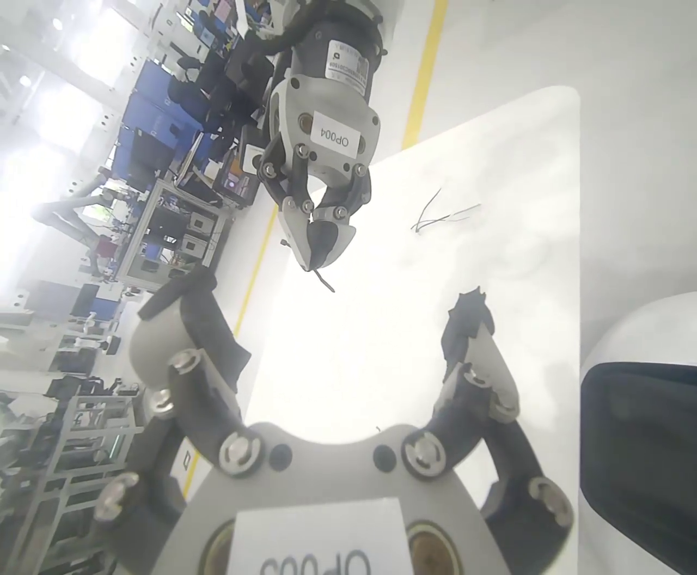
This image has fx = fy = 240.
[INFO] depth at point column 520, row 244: 30.5 cm
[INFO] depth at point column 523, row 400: 25.8 cm
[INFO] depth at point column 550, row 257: 28.0 cm
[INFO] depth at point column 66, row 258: 410.7 cm
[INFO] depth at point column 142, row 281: 271.2 cm
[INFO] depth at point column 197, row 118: 343.1 cm
